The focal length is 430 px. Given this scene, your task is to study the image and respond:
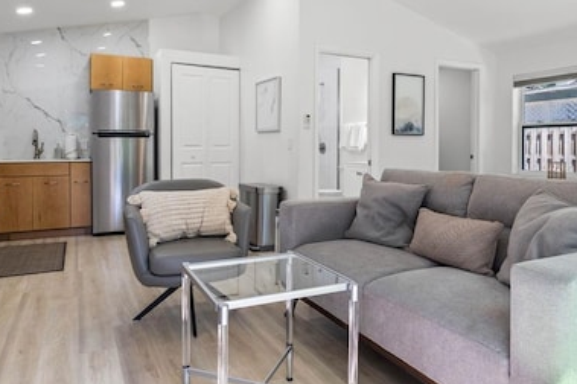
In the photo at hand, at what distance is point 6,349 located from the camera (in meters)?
2.29

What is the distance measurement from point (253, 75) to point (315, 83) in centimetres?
110

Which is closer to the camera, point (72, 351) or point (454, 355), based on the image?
point (454, 355)

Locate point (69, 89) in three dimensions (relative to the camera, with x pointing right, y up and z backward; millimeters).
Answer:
(-2754, 1298, -5265)

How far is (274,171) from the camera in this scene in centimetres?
446

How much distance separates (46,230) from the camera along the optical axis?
4.94 m

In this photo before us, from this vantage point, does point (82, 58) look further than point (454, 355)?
Yes

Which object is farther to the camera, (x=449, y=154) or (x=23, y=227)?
(x=449, y=154)

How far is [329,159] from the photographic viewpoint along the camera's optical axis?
626 cm

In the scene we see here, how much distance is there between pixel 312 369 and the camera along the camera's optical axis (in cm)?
214

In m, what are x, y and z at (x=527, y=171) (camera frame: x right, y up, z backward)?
(2.78, 0.26, -5.15)

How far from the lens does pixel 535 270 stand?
1310mm

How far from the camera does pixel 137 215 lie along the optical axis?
2486 mm

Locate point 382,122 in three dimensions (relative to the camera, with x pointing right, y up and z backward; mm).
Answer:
(966, 730, -4469)

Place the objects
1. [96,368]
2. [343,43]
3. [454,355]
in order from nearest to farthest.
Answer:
[454,355]
[96,368]
[343,43]

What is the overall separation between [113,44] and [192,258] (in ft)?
13.5

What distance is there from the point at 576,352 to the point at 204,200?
2.06 metres

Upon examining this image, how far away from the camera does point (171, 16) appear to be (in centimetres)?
544

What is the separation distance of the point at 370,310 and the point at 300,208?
883 millimetres

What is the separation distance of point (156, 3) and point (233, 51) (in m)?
1.07

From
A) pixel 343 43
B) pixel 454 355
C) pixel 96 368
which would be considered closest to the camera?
pixel 454 355

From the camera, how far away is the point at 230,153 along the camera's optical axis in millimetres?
5200

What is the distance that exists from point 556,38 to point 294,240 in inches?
150
